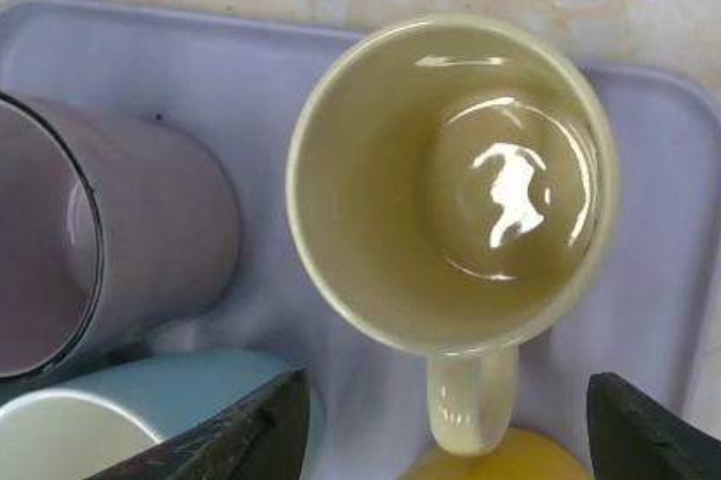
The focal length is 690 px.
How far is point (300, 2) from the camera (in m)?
0.259
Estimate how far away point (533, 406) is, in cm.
25.9
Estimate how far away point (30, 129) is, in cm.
23.8
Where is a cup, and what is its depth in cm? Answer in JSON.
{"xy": [455, 174], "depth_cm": 24.7}
